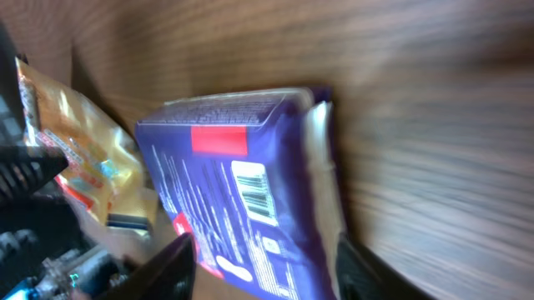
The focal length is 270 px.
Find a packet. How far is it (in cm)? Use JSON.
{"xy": [101, 179], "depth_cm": 29.1}
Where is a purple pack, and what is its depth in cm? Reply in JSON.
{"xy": [234, 146], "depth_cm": 11.8}
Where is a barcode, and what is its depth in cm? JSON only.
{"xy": [249, 173], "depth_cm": 11.9}
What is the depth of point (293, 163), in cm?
11.0
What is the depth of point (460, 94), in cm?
10.8
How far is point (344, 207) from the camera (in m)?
0.168
